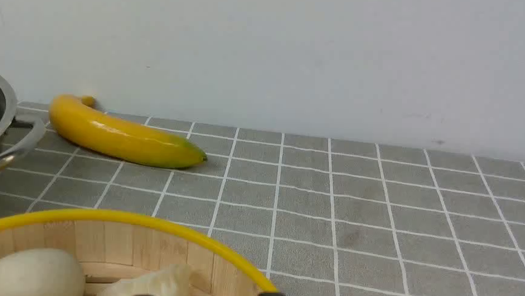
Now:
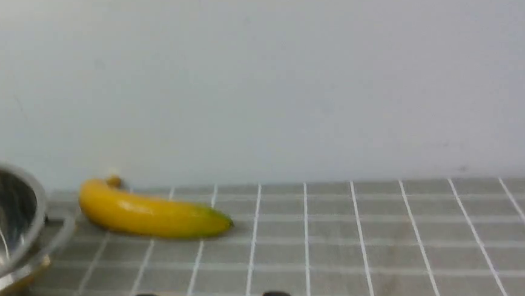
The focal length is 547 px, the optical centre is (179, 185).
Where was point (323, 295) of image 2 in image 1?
[287, 237]
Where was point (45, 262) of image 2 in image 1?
[6, 159]
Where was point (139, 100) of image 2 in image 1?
[128, 19]
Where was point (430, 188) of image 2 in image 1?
[404, 155]
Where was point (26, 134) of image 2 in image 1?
[2, 36]
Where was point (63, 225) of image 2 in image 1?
[32, 127]
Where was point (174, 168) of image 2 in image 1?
[152, 98]
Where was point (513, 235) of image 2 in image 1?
[478, 208]
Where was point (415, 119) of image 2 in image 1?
[402, 84]
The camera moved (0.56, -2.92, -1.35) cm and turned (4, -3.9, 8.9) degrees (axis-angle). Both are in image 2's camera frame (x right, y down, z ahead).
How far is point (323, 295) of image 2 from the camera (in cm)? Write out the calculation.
In image 1: (287, 237)
Lens distortion: small
With the camera's turn undone = (287, 237) rotated by (-4, 3.9, -8.9) degrees = (337, 256)
Shift in y = 256 - 295 = -39 px
Pixels from centre = 256 - 185 = 71 px
Depth = (focal length × move down - pixels from centre × move ahead) / shift = (547 × (-2.92) - 71 × (-1.35)) / (-39) = (-1597.24 - (-95.85)) / (-39) = -1501.39 / (-39) = 38.5 cm
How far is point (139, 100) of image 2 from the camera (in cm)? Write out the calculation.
In image 1: (128, 19)
Lens distortion: small
With the camera's turn undone = (128, 19) rotated by (-4, 3.9, -8.9) degrees = (144, 67)
Shift in y = 67 - 100 = -33 px
Pixels from centre = 67 - 185 = -118 px
Depth = (focal length × move down - pixels from centre × move ahead) / shift = (547 × (-2.92) - (-118) × (-1.35)) / (-33) = (-1597.24 - 159.3) / (-33) = -1756.54 / (-33) = 53.2 cm
